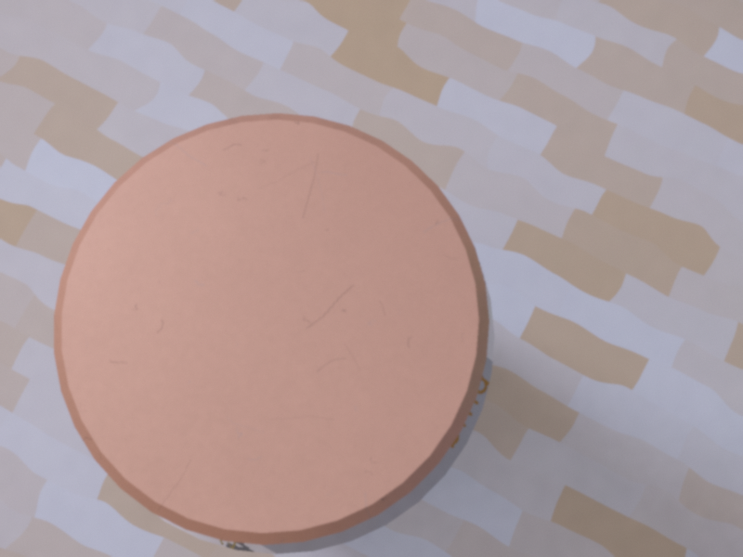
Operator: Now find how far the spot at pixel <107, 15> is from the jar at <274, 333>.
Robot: 8 inches
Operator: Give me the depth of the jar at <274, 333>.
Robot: 6 inches
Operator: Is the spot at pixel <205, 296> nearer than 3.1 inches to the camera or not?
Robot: no
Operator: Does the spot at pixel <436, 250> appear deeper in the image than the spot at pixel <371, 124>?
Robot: no
